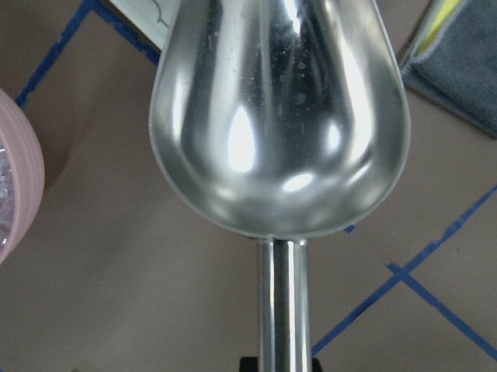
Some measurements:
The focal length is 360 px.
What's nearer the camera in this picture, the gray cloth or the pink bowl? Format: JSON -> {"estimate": "pink bowl"}
